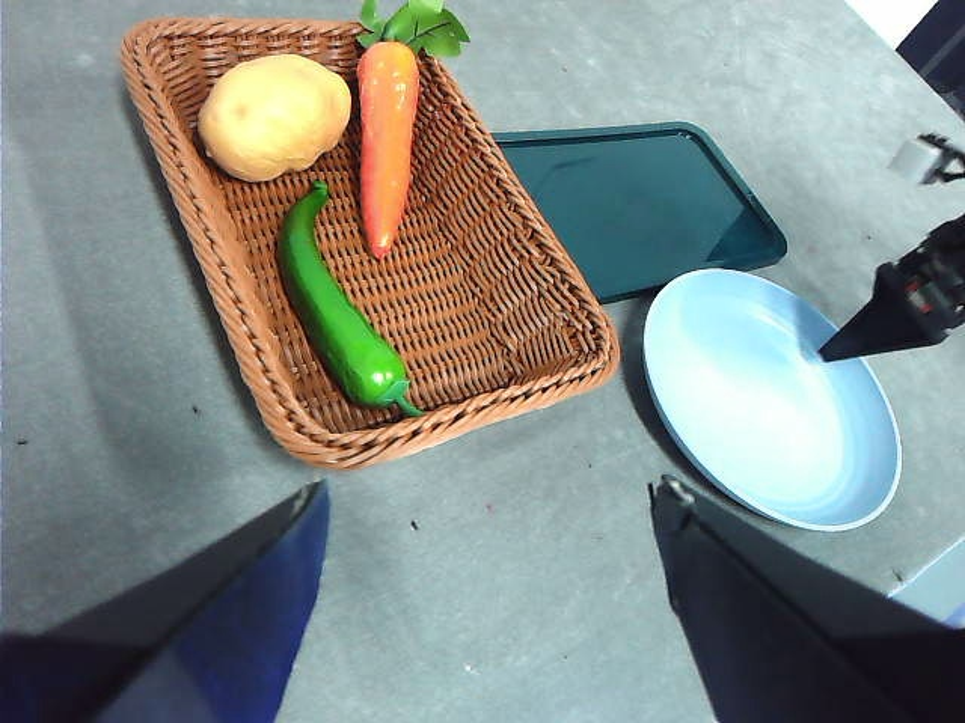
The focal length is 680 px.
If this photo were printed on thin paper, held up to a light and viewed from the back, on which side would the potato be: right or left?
right
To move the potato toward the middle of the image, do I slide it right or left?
right
